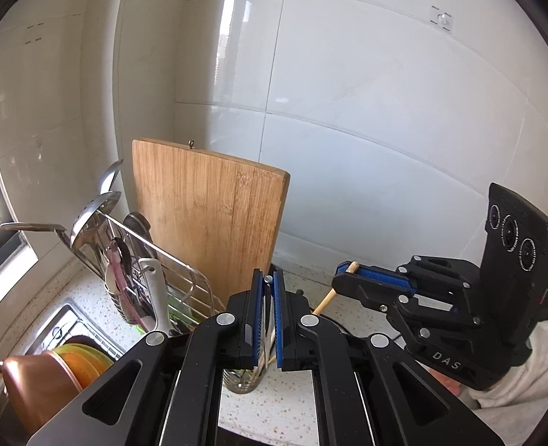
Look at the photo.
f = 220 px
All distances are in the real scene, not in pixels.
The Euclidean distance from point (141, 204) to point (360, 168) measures 43.4 centimetres.
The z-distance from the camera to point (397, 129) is 37.9 centimetres.
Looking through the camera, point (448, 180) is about 38.6 centimetres away.
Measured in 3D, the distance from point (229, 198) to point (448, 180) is 46.9 centimetres.
